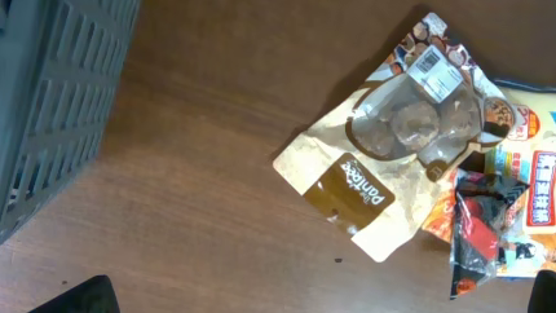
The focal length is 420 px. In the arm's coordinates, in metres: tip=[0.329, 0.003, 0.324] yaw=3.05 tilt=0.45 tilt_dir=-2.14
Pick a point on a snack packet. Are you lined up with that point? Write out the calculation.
Snack packet: pixel (367, 164)
Going straight down, the gripper lands at: (255, 160)
Error right in the picture ≈ 0.109 m
Error up in the picture ≈ -0.002 m
Picture right, in the arm's axes = (cos(yaw), sin(yaw)) = (cos(3.05), sin(3.05)) = (-0.996, 0.091)
Picture up, in the arm's axes = (-sin(yaw), cos(yaw)) = (-0.091, -0.996)
Move = error right × picture right + error up × picture up = 0.109 × (-0.996, 0.091) + (-0.002) × (-0.091, -0.996) = (-0.108, 0.012) m
New position = tip + move = (0.329, 0.003) + (-0.108, 0.012) = (0.221, 0.015) m
Distance to move = √((-0.108)² + 0.012²) = 0.109 m
Lined up (within 0.02 m)? 0.109 ≥ 0.02, so no
